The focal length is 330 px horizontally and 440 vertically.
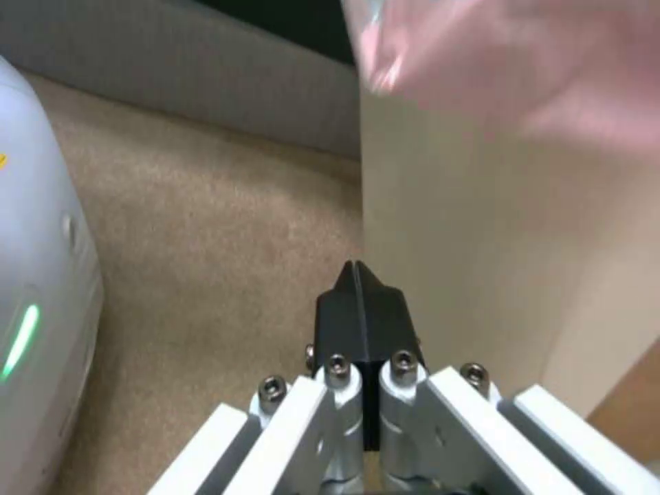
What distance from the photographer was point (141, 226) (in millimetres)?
539

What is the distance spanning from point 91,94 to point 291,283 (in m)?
0.485

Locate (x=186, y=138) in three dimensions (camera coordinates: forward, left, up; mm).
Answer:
(668, 288, 168)

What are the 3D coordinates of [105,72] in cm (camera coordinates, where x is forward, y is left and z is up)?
(62.4, 42.4, 25.1)

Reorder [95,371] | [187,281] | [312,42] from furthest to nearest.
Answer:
[312,42] > [187,281] > [95,371]

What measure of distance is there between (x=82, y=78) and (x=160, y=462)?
559 mm

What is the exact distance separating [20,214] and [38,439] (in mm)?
140

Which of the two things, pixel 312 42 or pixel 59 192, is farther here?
pixel 312 42

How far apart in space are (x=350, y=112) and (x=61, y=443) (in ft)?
2.040

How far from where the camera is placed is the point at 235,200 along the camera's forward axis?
2.057ft

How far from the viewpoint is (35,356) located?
25.6 centimetres

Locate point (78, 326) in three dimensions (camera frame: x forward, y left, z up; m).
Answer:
(0.316, 0.240, -0.055)

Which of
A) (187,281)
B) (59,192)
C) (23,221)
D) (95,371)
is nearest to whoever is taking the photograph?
(23,221)

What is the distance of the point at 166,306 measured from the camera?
19.12 inches

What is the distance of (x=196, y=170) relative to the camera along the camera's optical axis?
63.2 cm

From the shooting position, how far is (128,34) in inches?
23.28

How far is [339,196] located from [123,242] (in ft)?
1.354

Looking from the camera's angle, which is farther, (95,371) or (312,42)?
(312,42)

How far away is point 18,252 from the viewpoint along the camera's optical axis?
0.244m

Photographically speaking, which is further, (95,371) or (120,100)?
(120,100)

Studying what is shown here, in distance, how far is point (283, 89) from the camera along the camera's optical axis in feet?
2.243

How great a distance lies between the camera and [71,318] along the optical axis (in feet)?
0.987

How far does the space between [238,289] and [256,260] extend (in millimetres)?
55
